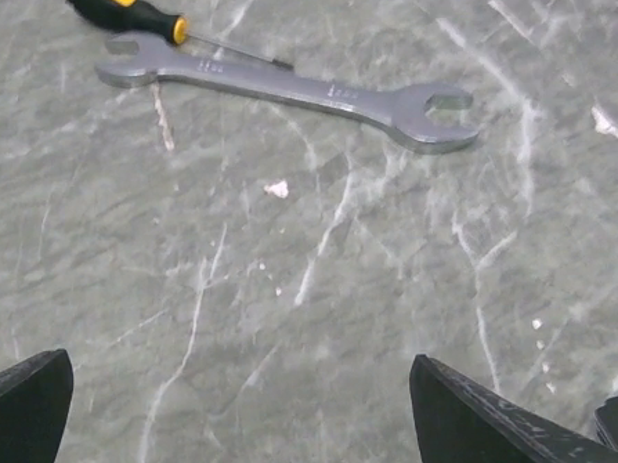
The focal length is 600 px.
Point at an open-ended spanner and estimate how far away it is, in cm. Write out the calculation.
Position in the image: (391, 111)
Edge pixels: (105, 62), (430, 118)
Span in the image = sqrt((430 - 105)^2 + (118 - 62)^2) = 330 px
Physical span ≈ 19.3 cm
Distance from the camera = focal length * physical span / span in the image = 600 * 19.3 / 330 = 35.1 cm
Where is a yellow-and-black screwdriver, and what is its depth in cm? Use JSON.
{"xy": [107, 4], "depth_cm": 36.5}
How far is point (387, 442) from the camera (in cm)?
22.8
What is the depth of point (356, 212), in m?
0.291
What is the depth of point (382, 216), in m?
0.289
